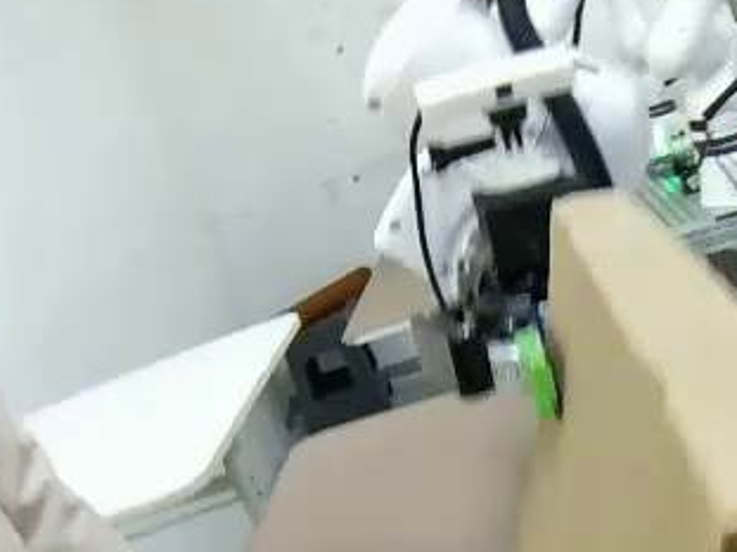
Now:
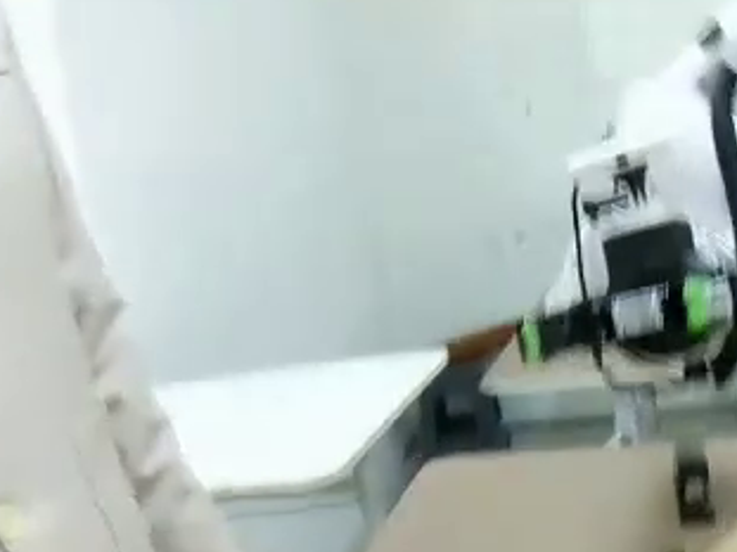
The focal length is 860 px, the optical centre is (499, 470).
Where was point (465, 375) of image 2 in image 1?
[326, 331]
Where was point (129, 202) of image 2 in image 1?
out of view
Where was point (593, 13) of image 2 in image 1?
out of view
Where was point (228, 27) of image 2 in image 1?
[14, 31]
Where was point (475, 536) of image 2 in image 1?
[363, 515]
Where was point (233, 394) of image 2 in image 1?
[88, 410]
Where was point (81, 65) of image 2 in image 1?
out of view
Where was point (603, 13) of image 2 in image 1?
out of view
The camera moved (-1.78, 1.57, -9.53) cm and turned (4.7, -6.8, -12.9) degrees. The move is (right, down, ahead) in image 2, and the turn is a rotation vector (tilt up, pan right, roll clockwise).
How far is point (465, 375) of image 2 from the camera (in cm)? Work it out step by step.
Match in image 1: (326, 331)
Lens distortion: small
Corrected for the turn = (326, 331) rotated by (-4.7, 6.8, 12.9) degrees = (457, 381)
Disparity in x = 457 - 465 = -8 px, too small to triangulate
Depth ~ 315.2 cm
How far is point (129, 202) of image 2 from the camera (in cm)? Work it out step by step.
Match in image 1: out of view, so can't triangulate
Depth ~ 174.8 cm
